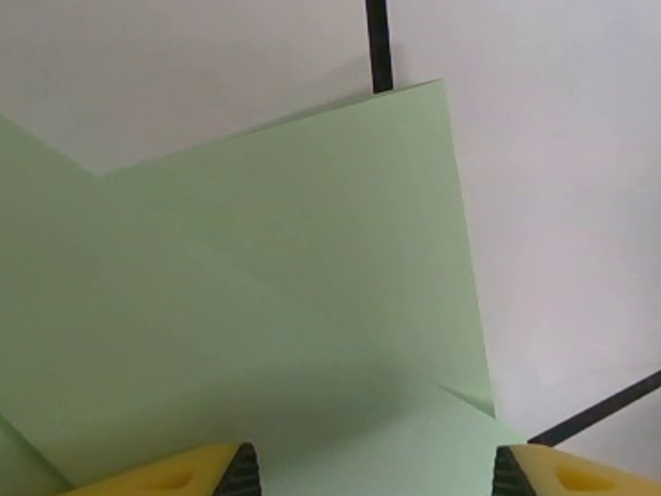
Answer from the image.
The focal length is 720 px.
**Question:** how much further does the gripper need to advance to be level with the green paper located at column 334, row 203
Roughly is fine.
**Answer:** 1 inch

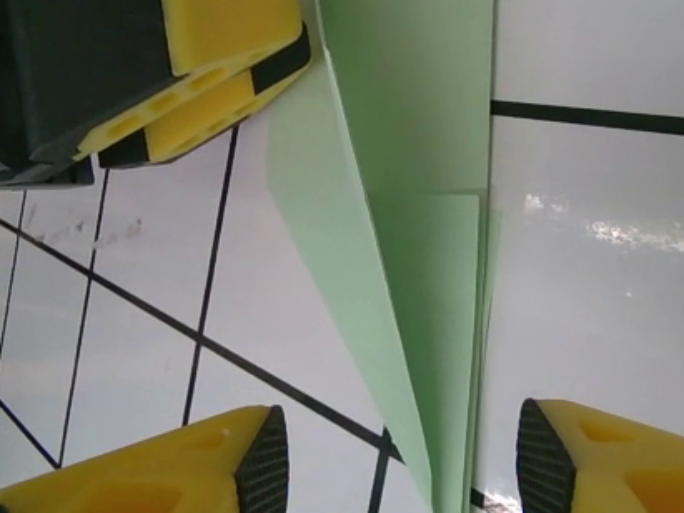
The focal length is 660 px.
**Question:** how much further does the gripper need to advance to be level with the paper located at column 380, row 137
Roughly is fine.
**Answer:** 5 inches

